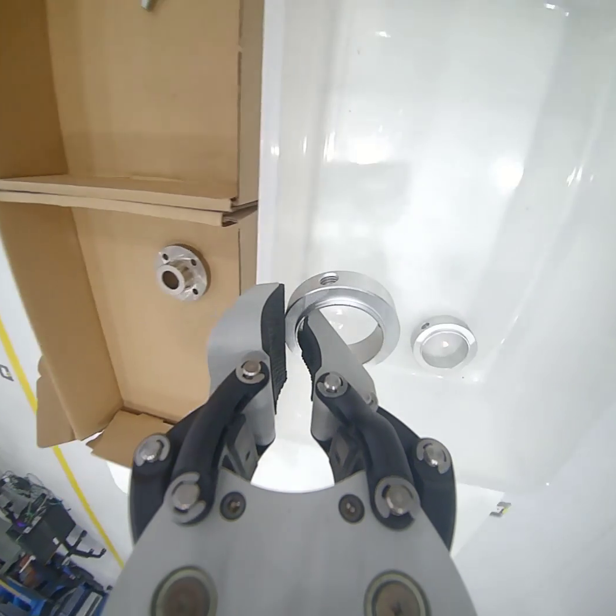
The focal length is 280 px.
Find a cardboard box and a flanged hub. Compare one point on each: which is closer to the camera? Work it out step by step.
Cardboard box: pixel (97, 304), depth ~ 32.3 cm
Flanged hub: pixel (182, 274), depth ~ 24.8 cm
Depths: 24.8 < 32.3
Closer to the camera: flanged hub
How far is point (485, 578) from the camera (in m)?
1.62
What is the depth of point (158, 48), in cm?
19.2
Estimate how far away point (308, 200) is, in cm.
21.5
